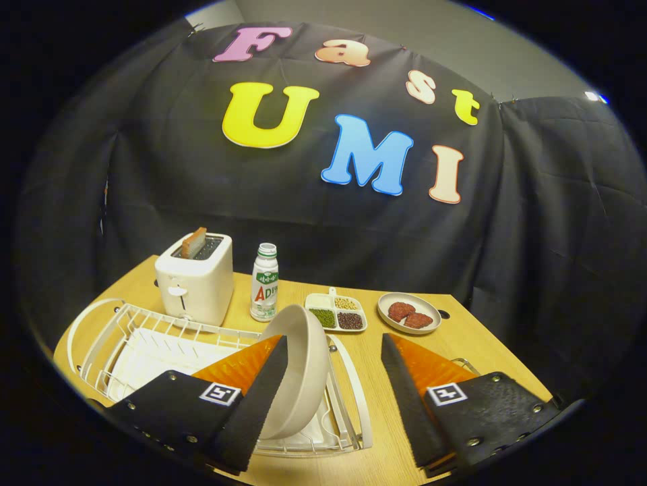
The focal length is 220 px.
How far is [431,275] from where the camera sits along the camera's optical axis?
927 mm

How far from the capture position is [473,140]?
0.779m

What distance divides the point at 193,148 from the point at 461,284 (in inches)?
53.73

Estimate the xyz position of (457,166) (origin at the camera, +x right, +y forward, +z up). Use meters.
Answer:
(0.595, 0.810, 0.407)

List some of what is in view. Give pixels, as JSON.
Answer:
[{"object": "plate", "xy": [300, 379]}, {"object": "dish rack", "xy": [125, 338]}]

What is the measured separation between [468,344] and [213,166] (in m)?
1.030

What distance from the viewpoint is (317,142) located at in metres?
0.706

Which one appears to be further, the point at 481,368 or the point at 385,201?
the point at 385,201

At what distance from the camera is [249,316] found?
464mm

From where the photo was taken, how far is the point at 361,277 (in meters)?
0.896

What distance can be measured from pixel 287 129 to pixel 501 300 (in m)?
1.258

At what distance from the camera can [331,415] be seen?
0.234 metres

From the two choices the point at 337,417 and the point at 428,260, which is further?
the point at 428,260

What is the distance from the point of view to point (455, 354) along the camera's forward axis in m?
0.422

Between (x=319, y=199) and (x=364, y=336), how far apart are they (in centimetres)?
53.7

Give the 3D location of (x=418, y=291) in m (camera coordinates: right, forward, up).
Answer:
(0.445, 0.944, -0.258)

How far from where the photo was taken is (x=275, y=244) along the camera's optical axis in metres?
0.793
